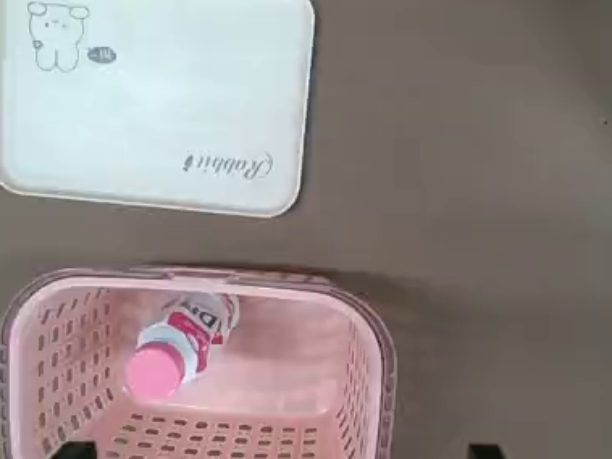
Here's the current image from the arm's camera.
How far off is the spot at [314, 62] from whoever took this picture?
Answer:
0.605m
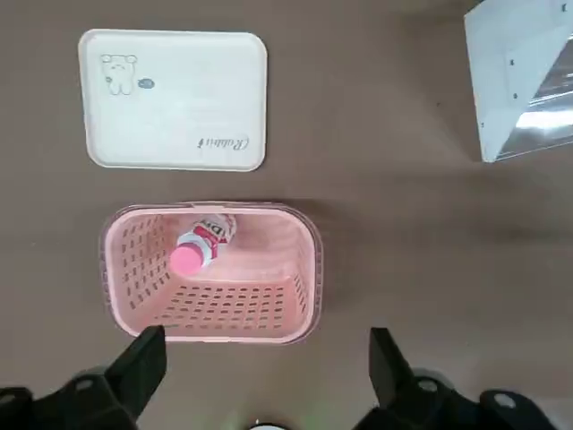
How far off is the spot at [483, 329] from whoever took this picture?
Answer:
0.666m
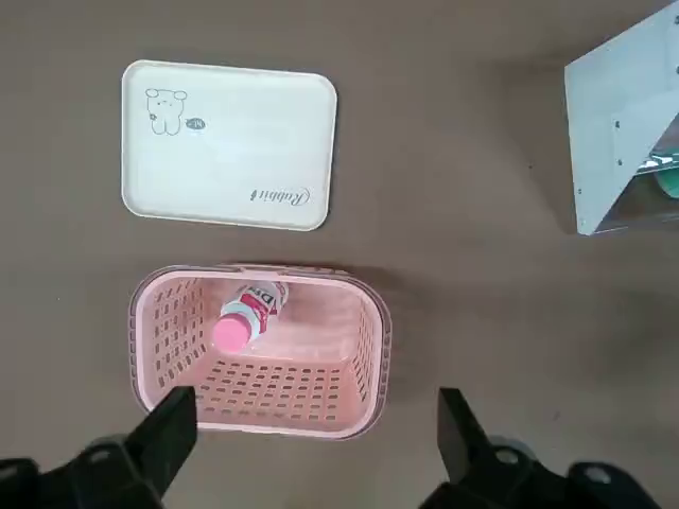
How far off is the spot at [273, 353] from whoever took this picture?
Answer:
0.650m
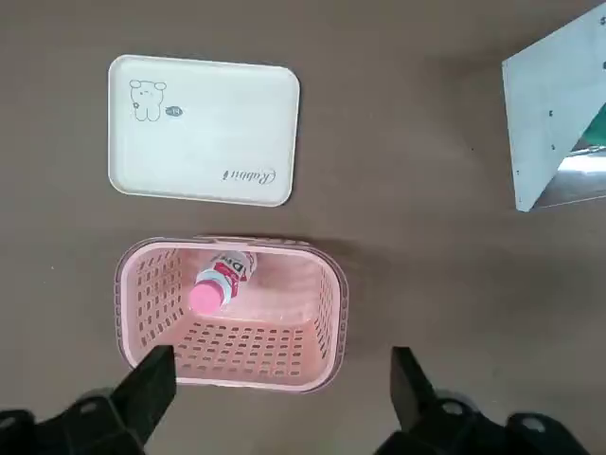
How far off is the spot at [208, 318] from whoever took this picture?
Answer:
0.653m
